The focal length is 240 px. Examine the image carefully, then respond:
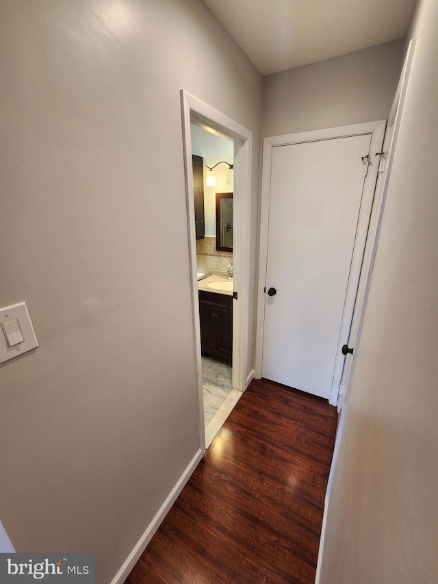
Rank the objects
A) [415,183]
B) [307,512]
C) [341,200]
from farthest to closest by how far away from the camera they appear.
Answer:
[341,200] → [307,512] → [415,183]

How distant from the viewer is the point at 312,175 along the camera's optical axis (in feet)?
5.57

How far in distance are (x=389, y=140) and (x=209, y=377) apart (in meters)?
2.28

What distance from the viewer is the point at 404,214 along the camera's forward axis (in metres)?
0.59

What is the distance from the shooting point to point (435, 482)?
9.4 inches

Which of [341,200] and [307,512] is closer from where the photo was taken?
[307,512]

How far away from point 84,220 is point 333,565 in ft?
4.45

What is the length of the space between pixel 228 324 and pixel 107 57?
1.99 metres

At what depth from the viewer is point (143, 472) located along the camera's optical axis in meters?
1.12

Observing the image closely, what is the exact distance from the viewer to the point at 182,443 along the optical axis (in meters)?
1.40

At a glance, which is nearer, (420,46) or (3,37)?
(3,37)

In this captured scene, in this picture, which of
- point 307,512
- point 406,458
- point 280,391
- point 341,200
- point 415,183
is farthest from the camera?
point 280,391

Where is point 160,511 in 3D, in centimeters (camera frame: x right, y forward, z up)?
(-32, 127, -118)

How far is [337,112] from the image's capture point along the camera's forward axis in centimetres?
154

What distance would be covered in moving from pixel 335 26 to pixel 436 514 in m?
1.95

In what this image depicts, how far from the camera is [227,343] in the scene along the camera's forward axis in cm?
243

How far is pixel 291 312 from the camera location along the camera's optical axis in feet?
6.66

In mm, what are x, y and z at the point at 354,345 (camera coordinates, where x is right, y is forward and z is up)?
(882, 1541, -348)

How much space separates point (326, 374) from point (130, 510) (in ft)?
5.42

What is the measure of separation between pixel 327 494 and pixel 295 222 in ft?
5.79

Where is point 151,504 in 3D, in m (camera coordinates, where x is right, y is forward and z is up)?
(-0.35, 1.21, -1.09)

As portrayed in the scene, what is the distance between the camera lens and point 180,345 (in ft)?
4.12

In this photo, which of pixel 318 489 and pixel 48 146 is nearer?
pixel 48 146
